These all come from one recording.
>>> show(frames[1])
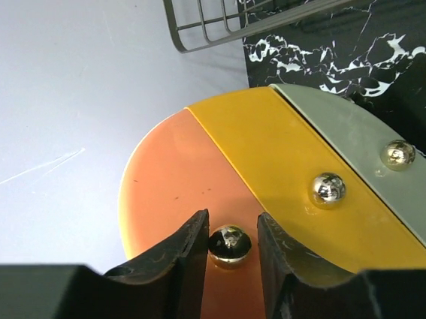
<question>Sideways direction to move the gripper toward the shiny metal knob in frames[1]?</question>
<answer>right</answer>
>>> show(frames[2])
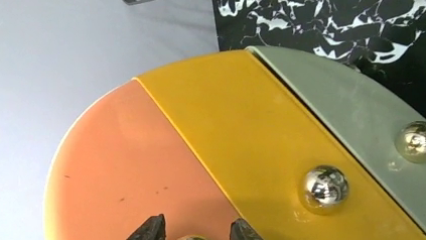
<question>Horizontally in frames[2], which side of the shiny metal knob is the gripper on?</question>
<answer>left</answer>
